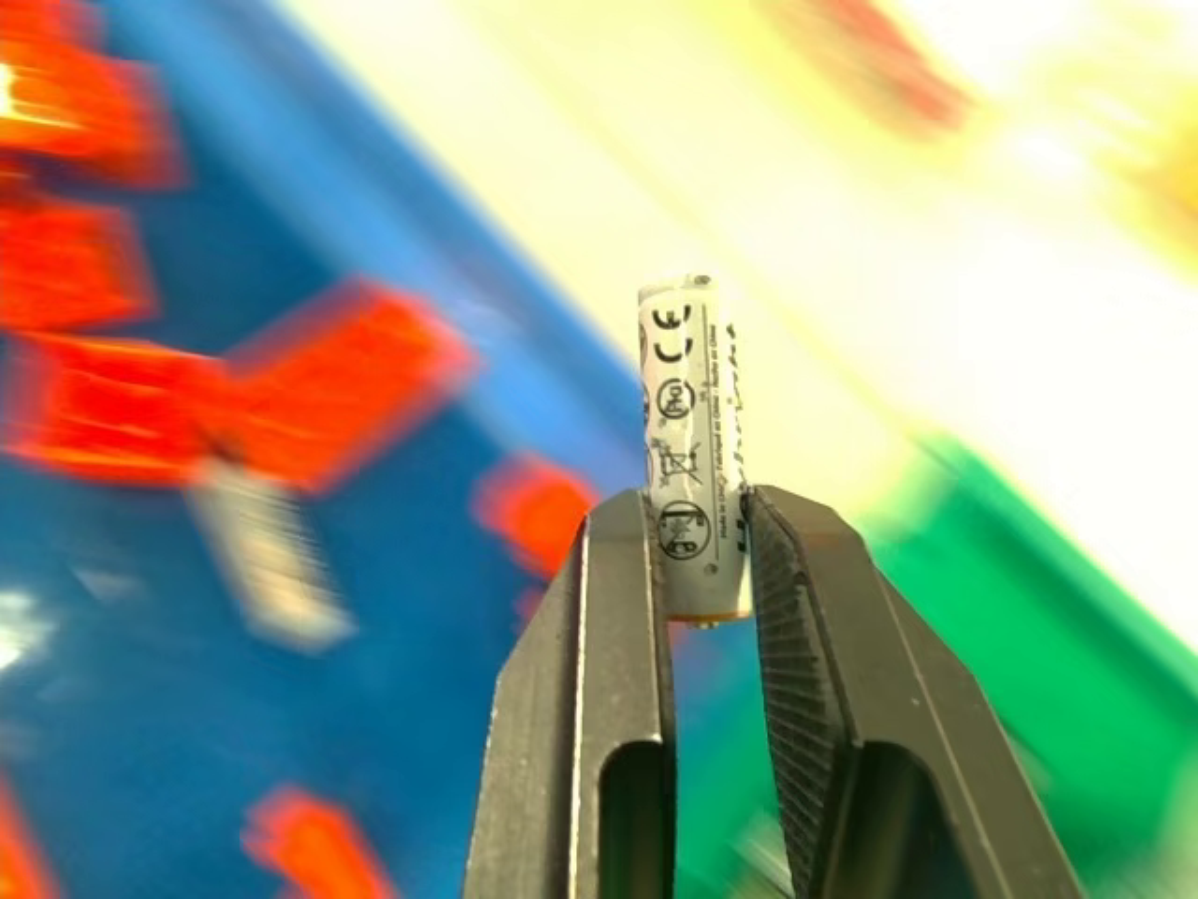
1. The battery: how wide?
13 mm
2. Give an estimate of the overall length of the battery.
49 mm
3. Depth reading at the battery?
100 mm
